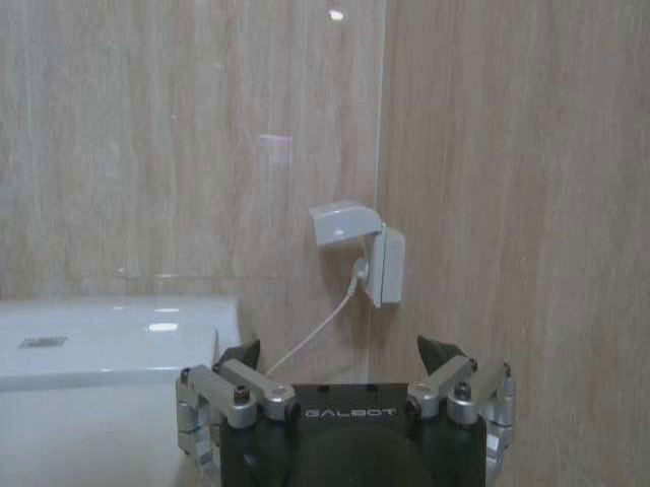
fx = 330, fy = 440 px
So how far away from us is the wall socket in this picture in mm? Not visible? Then just say 'can't see it'.
Answer: 465 millimeters
Of the surface at (112, 415) and the surface at (423, 403), is the latter farther from the camera? Write 1 for yes and 0 for no.
Answer: 0
